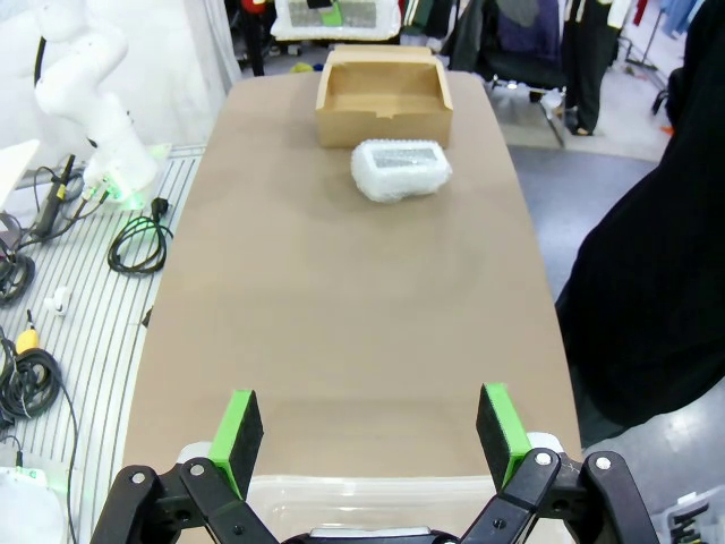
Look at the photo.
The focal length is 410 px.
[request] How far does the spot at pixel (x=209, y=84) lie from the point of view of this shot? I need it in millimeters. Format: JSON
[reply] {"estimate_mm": 1790}
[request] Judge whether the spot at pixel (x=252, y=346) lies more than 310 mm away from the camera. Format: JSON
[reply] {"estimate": true}
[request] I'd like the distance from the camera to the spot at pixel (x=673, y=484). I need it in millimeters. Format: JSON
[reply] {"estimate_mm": 1154}
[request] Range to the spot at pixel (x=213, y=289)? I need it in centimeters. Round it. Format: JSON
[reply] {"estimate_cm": 59}
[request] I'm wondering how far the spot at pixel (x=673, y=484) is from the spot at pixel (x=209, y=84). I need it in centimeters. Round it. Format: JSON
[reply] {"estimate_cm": 275}
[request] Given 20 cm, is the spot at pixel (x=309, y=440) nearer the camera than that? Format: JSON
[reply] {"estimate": false}
